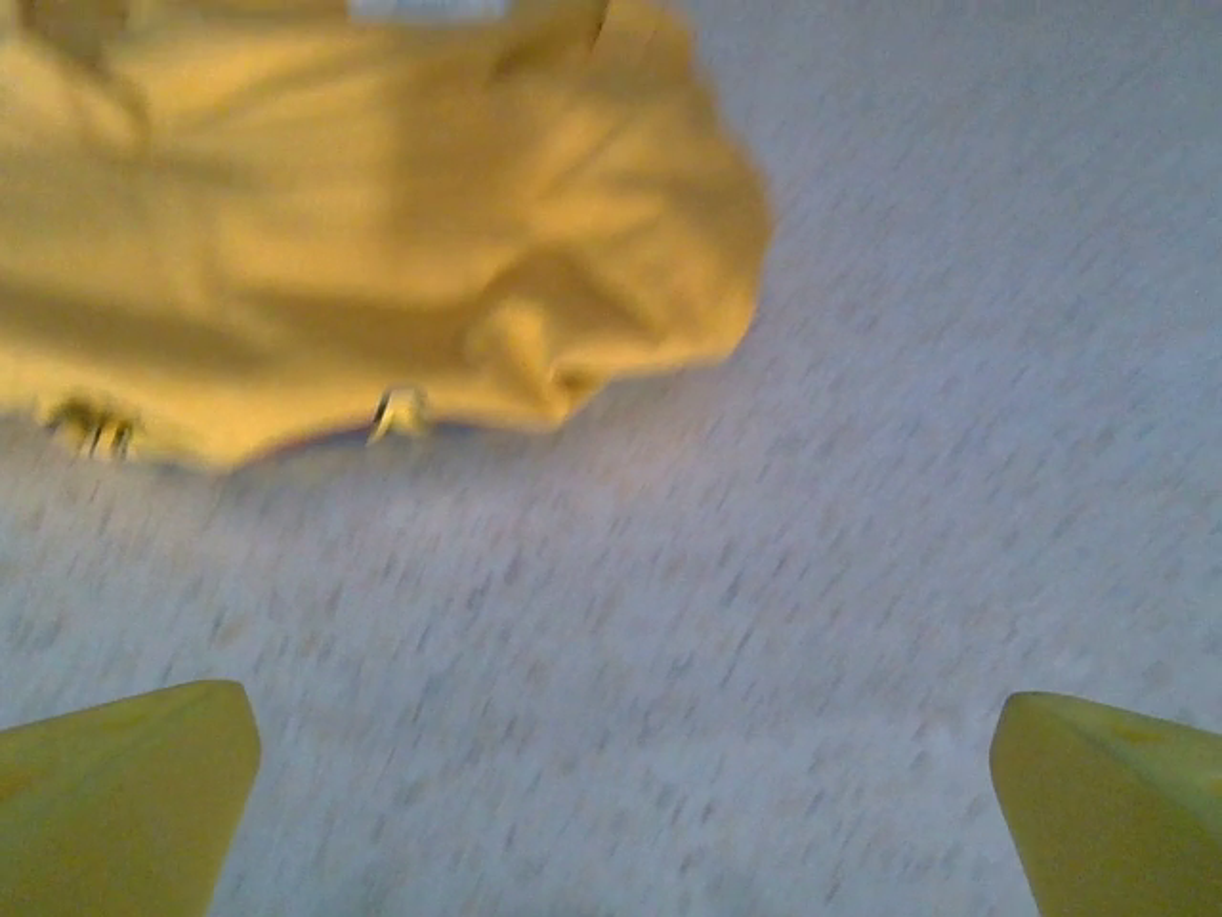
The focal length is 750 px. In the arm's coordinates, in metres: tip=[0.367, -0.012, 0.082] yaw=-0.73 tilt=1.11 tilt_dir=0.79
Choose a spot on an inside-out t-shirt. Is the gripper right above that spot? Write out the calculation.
Inside-out t-shirt: pixel (361, 211)
Spot straight below the gripper: (588, 833)
Gap right in the image ≈ -0.061 m
Gap up in the image ≈ 0.125 m
Image right, in the arm's axes = (cos(yaw), sin(yaw)) = (cos(-0.73), sin(-0.73)) = (0.745, -0.667)
Image up, in the arm's axes = (-sin(yaw), cos(yaw)) = (0.667, 0.745)
Move = gap right · image right + gap up · image up = -0.061 · (0.745, -0.667) + 0.125 · (0.667, 0.745) = (0.038, 0.134) m
New position = tip + move = (0.367, -0.012) + (0.038, 0.134) = (0.405, 0.122) m
Length of the move = √(0.038² + 0.134²) = 0.139 m
Lined up (within 0.02 m)? 0.139 ≥ 0.02, so no
